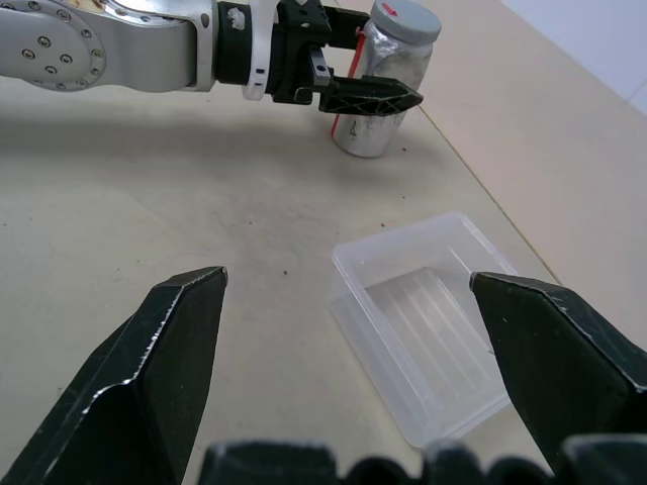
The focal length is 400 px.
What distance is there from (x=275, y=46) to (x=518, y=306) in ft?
0.73

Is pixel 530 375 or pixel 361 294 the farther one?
pixel 361 294

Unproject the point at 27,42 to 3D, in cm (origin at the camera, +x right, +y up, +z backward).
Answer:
(-15.3, 10.4, -21.0)

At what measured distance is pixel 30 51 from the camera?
0.21 meters

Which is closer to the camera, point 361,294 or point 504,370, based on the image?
point 504,370

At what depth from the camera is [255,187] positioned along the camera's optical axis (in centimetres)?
29.2

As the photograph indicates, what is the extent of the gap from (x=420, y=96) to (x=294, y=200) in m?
0.12

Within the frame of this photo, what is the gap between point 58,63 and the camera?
0.722 feet

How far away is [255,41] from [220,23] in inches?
0.89

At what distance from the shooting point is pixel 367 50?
0.28 metres

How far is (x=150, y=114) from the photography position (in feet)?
1.01

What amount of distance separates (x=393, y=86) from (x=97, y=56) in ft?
0.60

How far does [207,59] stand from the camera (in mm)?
244

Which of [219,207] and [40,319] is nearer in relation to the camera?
[40,319]

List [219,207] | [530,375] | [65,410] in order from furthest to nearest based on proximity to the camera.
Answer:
[219,207]
[530,375]
[65,410]

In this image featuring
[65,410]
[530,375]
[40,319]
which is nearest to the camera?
[65,410]

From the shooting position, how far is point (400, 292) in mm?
262

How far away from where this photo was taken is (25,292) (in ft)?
0.67

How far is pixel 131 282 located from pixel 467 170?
0.30 meters

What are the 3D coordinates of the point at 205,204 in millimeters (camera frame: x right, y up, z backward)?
(-75, 24, -271)

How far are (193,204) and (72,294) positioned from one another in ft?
0.30

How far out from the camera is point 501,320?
3.53 inches

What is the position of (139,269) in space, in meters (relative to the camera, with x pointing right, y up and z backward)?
(-0.102, -0.017, -0.228)
